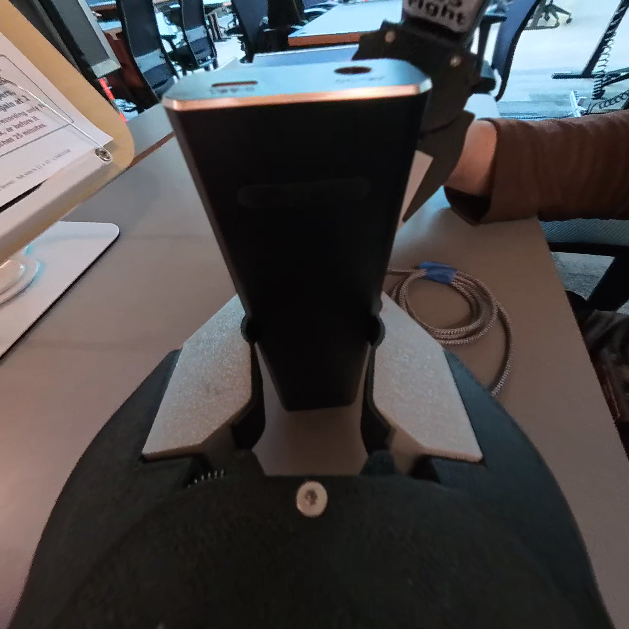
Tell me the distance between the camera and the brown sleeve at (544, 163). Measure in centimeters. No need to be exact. 25
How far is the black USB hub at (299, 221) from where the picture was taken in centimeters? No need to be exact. 7
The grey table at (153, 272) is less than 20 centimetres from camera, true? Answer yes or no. No
